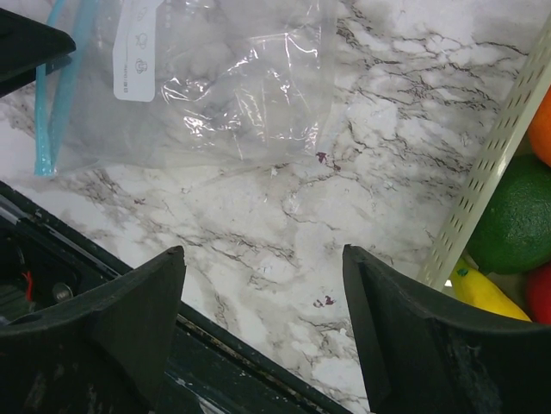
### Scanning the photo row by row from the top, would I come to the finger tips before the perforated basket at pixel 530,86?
No

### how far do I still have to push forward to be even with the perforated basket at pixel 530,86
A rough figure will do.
0.10 m

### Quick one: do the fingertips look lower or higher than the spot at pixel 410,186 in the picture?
Lower

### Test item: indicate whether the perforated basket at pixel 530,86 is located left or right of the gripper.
Right

